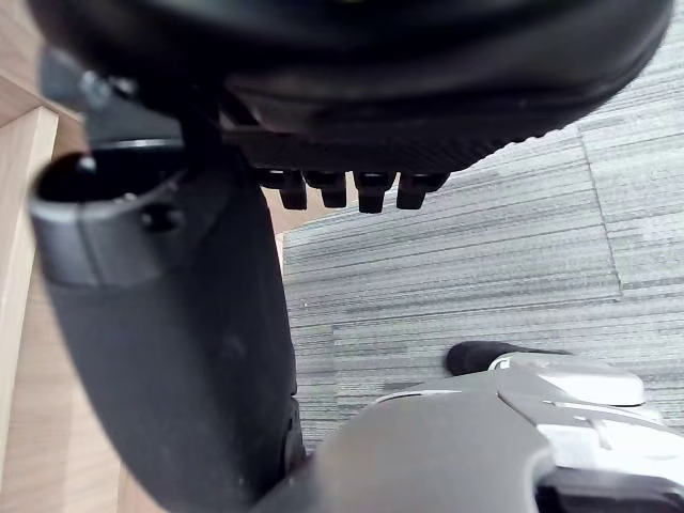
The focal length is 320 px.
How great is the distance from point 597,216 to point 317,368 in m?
0.56

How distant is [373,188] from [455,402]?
7.1 cm

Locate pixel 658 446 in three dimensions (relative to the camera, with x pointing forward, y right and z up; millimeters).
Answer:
(79, 78, -47)

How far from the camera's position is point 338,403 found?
61.6 centimetres

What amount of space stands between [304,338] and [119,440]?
0.63 metres

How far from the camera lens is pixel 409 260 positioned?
24.81 inches

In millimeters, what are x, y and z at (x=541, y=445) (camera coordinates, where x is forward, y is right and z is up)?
(76, 45, -44)

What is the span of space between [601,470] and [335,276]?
616mm

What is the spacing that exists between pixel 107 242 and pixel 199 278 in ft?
0.04

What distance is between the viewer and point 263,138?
6.0 cm

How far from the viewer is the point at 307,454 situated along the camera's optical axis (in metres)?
0.08

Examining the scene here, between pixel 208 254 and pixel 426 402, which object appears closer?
pixel 208 254

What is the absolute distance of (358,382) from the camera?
2.006 ft

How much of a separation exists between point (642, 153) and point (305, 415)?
75.4 cm

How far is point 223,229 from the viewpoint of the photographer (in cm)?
5.6

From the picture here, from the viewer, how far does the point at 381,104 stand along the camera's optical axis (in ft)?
0.17

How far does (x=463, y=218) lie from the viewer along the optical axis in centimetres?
61.1

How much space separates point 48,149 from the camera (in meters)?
0.33

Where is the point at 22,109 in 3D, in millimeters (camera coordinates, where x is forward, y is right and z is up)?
(309, -319, 145)

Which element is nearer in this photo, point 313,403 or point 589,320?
point 589,320

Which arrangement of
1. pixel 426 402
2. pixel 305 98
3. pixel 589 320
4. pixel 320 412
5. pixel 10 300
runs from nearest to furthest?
pixel 305 98 < pixel 426 402 < pixel 10 300 < pixel 589 320 < pixel 320 412

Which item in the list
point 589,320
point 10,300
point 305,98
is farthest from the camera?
point 589,320

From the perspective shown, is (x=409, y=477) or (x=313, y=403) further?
(x=313, y=403)
